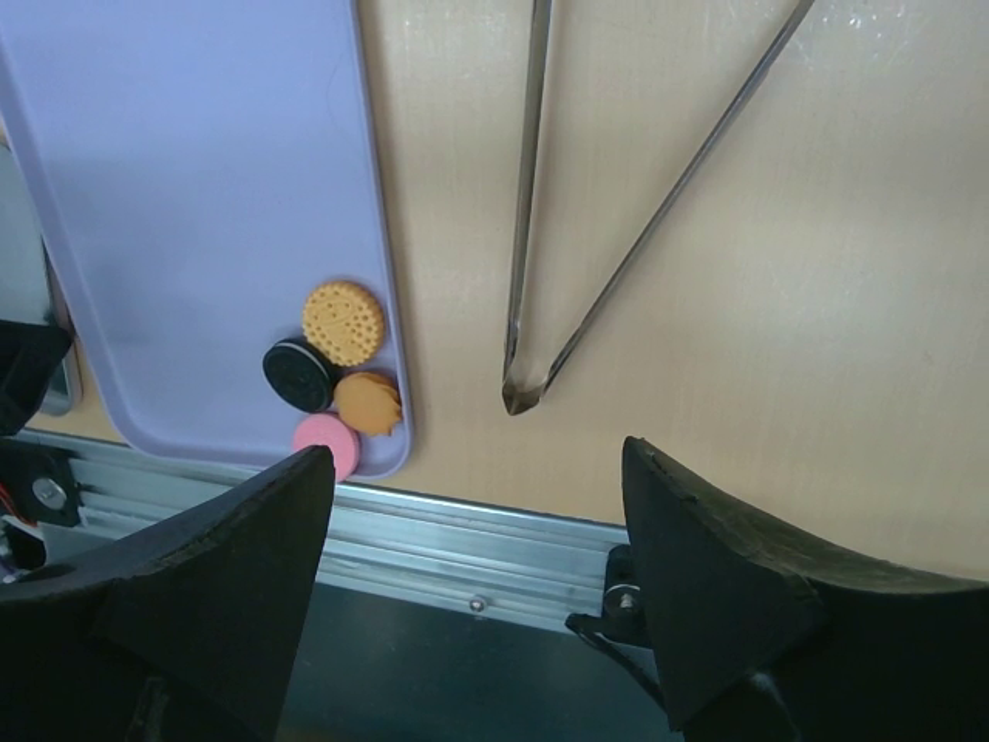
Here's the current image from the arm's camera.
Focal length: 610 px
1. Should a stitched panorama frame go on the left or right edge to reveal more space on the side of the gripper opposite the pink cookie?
right
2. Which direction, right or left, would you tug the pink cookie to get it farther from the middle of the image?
left
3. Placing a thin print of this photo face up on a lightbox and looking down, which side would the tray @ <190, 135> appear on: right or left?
left
